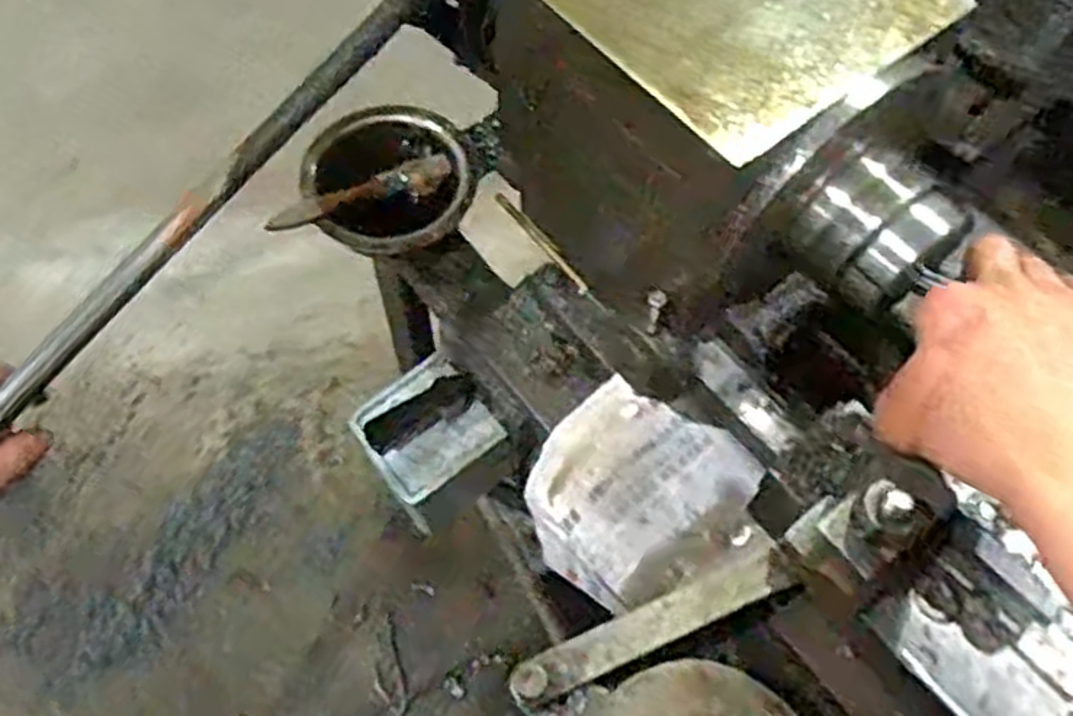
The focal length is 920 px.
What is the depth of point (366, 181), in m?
0.68
